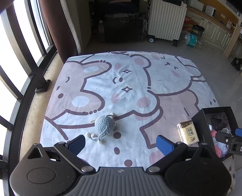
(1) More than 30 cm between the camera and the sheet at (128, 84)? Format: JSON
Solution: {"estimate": true}
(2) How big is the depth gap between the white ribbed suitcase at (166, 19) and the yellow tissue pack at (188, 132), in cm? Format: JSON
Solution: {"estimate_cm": 45.2}
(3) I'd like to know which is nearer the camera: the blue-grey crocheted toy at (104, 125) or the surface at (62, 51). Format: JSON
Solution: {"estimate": "blue-grey crocheted toy at (104, 125)"}
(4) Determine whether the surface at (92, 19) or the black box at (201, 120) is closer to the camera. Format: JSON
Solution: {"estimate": "black box at (201, 120)"}
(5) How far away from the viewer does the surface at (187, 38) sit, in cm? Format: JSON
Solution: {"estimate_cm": 97.7}
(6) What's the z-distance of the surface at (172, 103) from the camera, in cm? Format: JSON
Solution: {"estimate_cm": 37.2}
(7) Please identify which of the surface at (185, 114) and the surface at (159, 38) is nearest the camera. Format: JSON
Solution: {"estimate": "surface at (185, 114)"}
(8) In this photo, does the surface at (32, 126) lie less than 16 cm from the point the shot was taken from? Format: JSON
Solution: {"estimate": false}
